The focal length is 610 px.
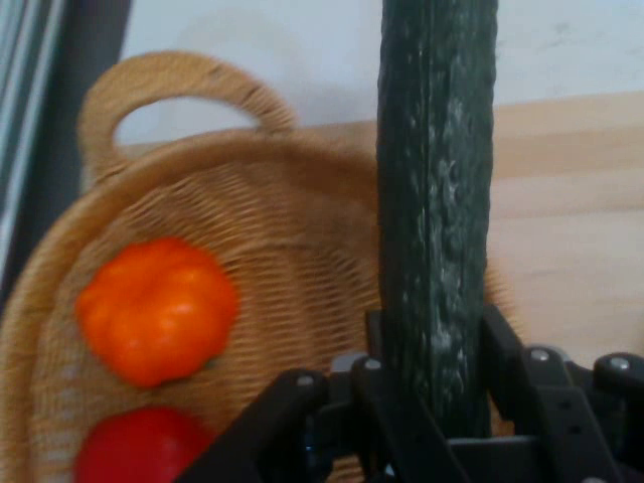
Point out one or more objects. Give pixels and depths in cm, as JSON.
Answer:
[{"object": "orange pepper", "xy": [157, 306], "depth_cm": 29.3}]

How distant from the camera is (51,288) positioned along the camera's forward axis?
31.8 cm

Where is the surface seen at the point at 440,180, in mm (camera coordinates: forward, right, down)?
(157, 30, -16)

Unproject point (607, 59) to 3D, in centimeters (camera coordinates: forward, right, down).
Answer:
(33.5, 15.5, -9.9)

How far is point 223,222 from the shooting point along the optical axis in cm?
33.4

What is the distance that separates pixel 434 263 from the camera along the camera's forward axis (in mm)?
158

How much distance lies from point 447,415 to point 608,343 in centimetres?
18.6

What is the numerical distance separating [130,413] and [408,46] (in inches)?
9.09

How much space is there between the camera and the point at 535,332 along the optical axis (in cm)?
31.4

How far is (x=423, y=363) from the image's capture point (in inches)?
6.22

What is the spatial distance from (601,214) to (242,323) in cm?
19.8

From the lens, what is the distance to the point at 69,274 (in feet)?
1.065

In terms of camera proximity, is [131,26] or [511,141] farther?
[131,26]

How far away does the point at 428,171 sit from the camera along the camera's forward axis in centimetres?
15.7

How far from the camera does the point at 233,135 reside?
30.4 centimetres

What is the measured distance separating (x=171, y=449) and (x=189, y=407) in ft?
0.140

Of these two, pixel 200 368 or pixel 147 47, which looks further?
pixel 147 47

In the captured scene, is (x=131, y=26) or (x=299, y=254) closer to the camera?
(x=299, y=254)
